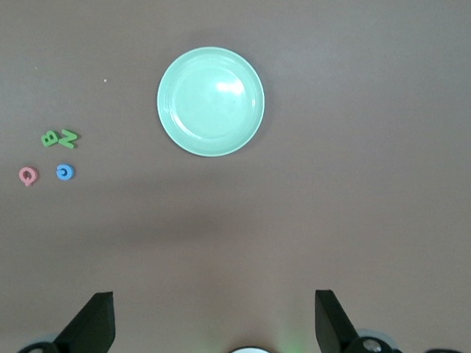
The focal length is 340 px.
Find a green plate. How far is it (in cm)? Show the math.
Location: (210, 96)
Endpoints: (210, 47), (210, 156)
Apparent size = 156 − 47 = 109 px
Real size ≈ 19.9 cm
Distance = focal length × real size / apparent size = 340 × 19.9 / 109 = 62.1 cm
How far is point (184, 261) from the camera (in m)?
0.715
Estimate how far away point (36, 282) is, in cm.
73.0
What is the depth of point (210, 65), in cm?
63.7
